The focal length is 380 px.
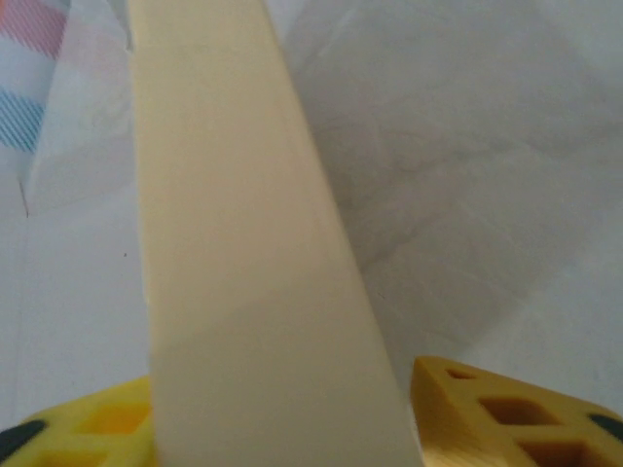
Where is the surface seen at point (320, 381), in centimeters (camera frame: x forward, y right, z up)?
(6.2, 0.2, -2.4)

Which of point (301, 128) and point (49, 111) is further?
point (49, 111)

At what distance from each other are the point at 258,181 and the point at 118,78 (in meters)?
0.460

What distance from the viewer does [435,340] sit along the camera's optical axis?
0.167 metres

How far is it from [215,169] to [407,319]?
0.128m

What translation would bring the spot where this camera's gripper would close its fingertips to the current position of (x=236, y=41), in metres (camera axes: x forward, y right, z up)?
(0.008, -0.020, 0.086)

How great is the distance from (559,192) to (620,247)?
2.8cm

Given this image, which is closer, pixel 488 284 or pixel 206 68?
pixel 206 68

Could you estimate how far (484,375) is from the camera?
0.078 m

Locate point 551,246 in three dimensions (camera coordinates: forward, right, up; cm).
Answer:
(14.7, 9.4, -0.5)

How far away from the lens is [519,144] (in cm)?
16.0

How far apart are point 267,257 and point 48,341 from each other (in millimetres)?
479

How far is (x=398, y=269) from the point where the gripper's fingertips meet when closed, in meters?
0.102

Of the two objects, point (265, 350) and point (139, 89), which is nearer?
point (265, 350)

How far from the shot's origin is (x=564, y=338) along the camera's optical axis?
0.139 metres

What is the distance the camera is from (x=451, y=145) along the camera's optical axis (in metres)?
0.179

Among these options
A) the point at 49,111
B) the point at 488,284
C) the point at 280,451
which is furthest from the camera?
the point at 49,111

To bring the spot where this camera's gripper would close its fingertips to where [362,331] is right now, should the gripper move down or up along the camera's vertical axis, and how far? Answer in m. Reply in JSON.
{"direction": "up", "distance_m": 0.018}

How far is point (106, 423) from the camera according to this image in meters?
0.072

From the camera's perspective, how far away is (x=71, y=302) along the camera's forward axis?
0.414 metres

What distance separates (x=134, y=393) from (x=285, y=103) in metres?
0.070

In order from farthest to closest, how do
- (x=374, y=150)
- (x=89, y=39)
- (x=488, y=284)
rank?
(x=89, y=39) > (x=374, y=150) > (x=488, y=284)

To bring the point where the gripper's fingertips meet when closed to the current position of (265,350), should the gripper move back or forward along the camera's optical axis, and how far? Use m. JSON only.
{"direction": "back", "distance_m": 0.029}

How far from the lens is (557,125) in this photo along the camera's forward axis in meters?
0.153

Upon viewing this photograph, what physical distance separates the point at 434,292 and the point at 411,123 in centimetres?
8.6

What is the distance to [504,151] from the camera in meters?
0.164

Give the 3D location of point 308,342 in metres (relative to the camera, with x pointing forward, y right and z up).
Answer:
(0.065, 0.000, -0.018)
